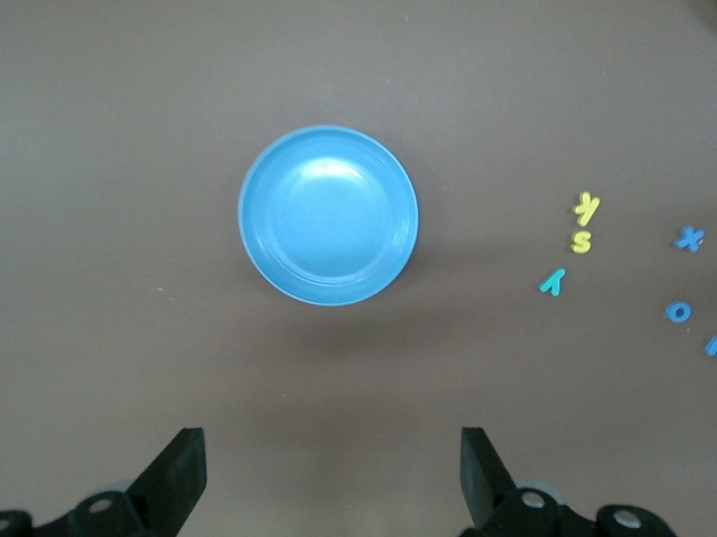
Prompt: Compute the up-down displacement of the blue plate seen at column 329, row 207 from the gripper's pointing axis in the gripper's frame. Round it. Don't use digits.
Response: up: eleven centimetres

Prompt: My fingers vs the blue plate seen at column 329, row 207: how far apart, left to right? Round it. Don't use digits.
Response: left: three centimetres

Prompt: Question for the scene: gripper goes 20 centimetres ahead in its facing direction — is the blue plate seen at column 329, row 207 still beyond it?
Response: yes

